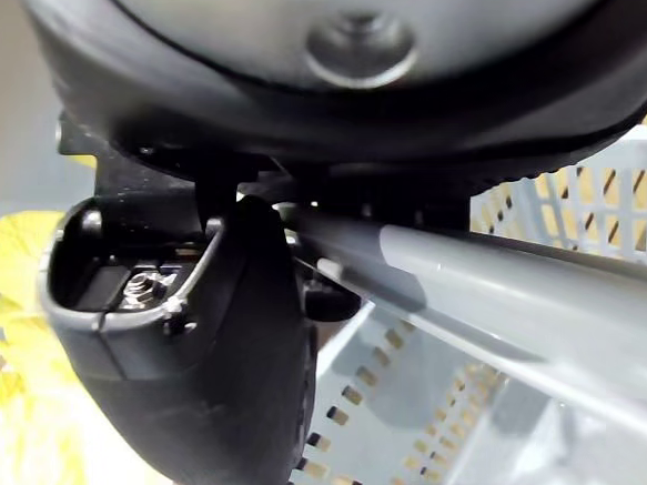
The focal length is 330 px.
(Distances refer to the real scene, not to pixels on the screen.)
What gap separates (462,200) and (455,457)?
0.282 meters

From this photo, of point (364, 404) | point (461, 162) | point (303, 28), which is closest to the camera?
point (303, 28)

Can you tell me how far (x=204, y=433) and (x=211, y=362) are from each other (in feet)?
0.058

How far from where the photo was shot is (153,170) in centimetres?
6.6

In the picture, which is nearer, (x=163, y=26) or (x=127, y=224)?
(x=163, y=26)

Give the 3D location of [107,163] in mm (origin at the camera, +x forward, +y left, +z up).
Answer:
(67, 43, 16)

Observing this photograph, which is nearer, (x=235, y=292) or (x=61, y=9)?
(x=61, y=9)

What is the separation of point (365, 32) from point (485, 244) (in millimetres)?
42

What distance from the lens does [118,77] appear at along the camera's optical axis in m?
0.048

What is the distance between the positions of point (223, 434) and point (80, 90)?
0.067m

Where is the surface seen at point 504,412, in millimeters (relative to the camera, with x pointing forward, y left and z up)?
(283, -155, -145)

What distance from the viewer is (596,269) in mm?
49

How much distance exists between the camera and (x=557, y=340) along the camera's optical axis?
0.052m

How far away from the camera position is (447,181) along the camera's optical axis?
0.238 feet

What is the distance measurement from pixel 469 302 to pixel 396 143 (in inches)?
1.27

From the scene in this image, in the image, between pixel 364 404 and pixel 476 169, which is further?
pixel 364 404

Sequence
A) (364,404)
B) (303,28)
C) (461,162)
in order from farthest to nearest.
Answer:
(364,404), (461,162), (303,28)

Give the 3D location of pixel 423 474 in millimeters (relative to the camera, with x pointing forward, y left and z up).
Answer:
(262, -79, -183)

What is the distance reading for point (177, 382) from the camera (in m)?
0.057

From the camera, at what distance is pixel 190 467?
0.232 feet

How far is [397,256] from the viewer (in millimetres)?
70

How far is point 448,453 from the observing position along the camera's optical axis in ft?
0.898
